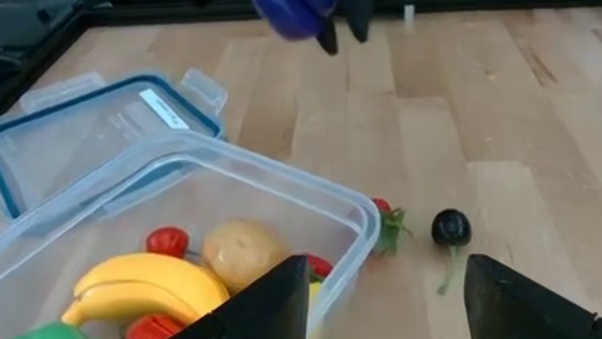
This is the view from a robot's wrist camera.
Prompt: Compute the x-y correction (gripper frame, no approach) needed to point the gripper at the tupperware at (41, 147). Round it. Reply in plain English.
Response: The sideways and vertical offset from the gripper's axis to the tupperware at (41, 147) is 27cm to the left and 4cm down.

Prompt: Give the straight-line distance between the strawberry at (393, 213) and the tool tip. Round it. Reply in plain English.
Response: From the end effector fingertips to the strawberry at (393, 213) it is 19cm.

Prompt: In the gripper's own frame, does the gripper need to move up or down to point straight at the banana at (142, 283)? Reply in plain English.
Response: To aim directly at the banana at (142, 283), the end effector must shift, in its own frame, down.

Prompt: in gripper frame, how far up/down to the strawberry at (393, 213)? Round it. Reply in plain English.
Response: The TCP, moving up or down in gripper coordinates to center on the strawberry at (393, 213), needs to go 6cm down.

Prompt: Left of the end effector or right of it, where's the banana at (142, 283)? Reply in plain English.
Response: From the hand's current position, the banana at (142, 283) is to the left.

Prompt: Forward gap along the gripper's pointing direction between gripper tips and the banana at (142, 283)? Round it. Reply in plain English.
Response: For the fingertips to be even with the banana at (142, 283), the arm must advance 13cm.

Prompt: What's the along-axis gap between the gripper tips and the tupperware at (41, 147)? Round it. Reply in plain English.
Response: The approach-axis offset between the TCP and the tupperware at (41, 147) is 29cm.

